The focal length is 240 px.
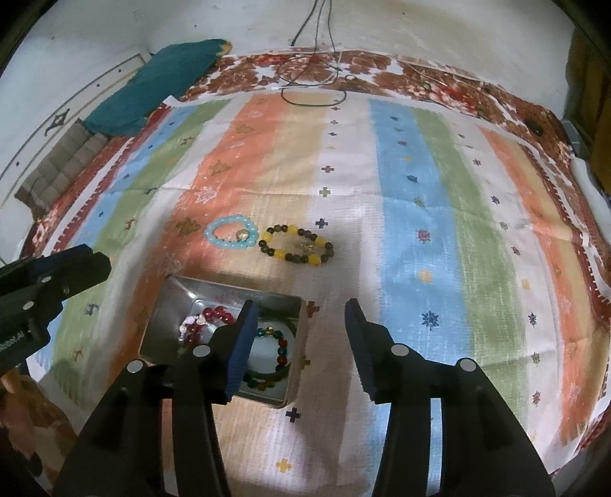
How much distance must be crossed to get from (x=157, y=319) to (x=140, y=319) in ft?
0.25

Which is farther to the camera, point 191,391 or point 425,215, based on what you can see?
point 425,215

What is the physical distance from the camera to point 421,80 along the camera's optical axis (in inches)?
22.55

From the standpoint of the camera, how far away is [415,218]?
0.986ft

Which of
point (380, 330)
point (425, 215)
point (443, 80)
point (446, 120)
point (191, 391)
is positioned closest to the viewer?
point (191, 391)

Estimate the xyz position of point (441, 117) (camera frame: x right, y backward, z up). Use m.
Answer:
(0.374, -0.487, 0.363)

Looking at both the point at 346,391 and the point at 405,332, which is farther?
the point at 405,332

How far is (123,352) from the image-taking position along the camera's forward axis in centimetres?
20.4

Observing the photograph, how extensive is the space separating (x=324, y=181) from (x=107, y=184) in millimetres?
517

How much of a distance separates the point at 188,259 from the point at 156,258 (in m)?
0.05

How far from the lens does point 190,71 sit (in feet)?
2.03

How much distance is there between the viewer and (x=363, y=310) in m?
0.24

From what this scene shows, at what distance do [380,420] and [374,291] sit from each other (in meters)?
0.14

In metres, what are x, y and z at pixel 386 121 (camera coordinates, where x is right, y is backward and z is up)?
(0.184, -0.452, 0.289)

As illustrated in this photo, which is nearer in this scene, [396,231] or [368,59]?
[396,231]

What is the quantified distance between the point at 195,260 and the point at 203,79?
0.81 m

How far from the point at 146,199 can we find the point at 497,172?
71.9 cm

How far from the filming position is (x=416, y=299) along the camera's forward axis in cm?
24.3

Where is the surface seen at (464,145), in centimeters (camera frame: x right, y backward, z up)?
(37.2, -41.6, 24.4)

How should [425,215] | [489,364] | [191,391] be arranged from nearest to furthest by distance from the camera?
[191,391] → [489,364] → [425,215]

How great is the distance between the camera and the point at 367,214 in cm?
30.7

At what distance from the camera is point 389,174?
350 millimetres

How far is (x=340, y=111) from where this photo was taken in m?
0.47
